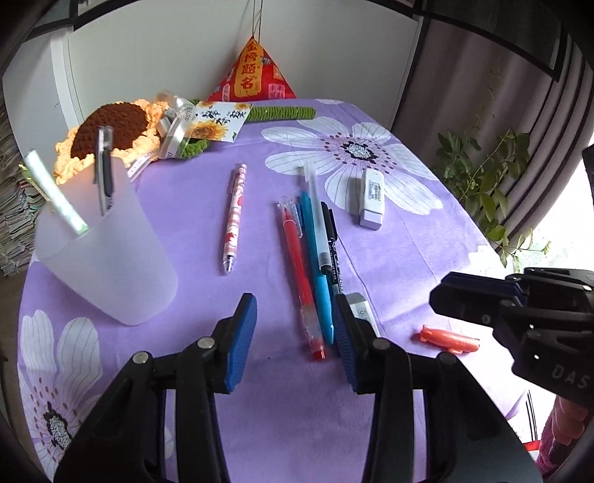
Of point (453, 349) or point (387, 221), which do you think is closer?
point (453, 349)

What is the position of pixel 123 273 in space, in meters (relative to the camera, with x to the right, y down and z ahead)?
(-0.095, 0.017, 0.096)

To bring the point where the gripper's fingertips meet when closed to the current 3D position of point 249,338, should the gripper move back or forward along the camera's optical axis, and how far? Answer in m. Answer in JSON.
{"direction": "back", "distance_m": 0.027}

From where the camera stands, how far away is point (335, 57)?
1.631 ft

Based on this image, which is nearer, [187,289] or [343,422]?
[343,422]

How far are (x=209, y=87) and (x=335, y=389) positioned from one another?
0.660 metres

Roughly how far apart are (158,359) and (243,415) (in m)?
0.073

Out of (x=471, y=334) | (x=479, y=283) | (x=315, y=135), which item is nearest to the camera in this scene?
(x=479, y=283)

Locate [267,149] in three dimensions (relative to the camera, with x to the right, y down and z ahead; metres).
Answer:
(-0.039, -0.118, 0.270)

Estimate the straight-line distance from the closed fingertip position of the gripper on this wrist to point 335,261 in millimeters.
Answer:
54

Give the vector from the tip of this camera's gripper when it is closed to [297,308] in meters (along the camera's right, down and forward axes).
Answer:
(0.000, 0.011, 0.025)

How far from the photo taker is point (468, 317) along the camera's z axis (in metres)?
0.086

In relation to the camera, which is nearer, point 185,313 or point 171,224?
point 185,313

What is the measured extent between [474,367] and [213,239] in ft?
0.838

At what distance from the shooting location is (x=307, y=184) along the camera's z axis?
9.34 inches

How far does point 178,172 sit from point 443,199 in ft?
1.096

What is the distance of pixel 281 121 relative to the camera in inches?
12.82

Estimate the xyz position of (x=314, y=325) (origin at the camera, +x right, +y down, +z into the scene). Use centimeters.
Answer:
(1.1, 5.5, 14.4)

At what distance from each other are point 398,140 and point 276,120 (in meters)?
0.208

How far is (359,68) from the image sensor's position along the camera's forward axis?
1.775 ft

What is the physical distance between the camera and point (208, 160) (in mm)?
246

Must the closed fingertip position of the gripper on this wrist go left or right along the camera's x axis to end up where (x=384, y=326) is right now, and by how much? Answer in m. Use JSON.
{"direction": "right", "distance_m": 0.064}

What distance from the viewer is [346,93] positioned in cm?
61.3

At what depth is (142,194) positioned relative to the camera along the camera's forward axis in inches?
8.07

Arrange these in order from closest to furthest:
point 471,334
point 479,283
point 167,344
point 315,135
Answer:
point 479,283 → point 167,344 → point 471,334 → point 315,135

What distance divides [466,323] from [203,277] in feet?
0.754

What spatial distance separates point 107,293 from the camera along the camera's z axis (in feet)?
0.308
